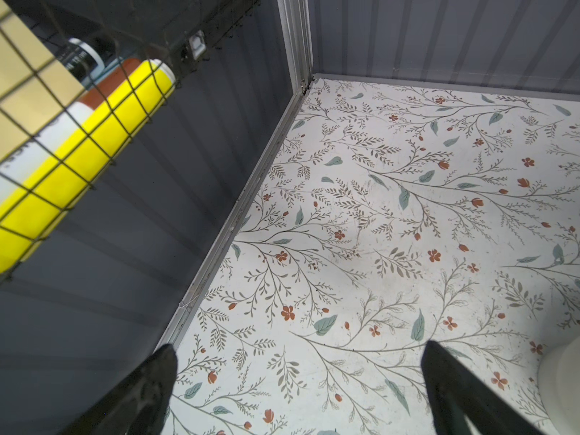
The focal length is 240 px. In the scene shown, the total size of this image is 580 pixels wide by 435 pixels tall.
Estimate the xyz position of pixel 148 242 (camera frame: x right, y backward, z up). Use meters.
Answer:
(-0.177, -0.309, -0.029)

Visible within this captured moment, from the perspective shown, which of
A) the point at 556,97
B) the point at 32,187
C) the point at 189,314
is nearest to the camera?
the point at 32,187

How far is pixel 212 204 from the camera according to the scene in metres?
0.394

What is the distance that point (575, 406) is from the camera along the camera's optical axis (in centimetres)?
20.1

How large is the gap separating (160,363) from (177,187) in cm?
27.8

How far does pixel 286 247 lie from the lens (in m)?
0.375

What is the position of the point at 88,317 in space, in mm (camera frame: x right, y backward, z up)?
(-217, -268, -101)

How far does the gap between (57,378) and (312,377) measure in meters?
0.269

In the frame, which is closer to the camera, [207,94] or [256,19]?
[207,94]

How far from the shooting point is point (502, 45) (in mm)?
395

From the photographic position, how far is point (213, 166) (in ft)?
1.236

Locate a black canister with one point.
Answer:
(78, 56)

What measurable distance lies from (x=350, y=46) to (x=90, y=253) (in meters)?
0.534

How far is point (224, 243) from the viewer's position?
399 mm

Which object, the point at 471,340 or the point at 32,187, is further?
the point at 471,340

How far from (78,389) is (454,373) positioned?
0.375 meters

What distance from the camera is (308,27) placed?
48.1 cm

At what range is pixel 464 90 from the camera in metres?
0.464
